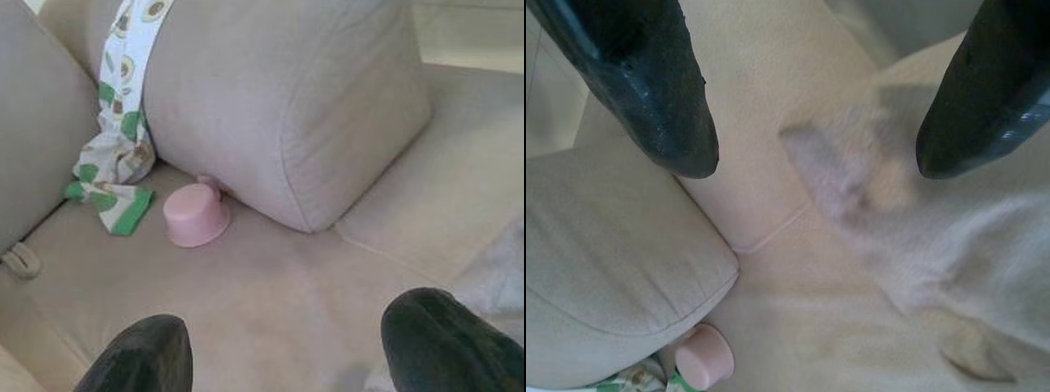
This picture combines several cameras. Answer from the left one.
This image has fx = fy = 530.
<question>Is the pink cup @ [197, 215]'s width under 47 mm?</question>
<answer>nope</answer>
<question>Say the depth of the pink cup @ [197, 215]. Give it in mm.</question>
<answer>603</answer>
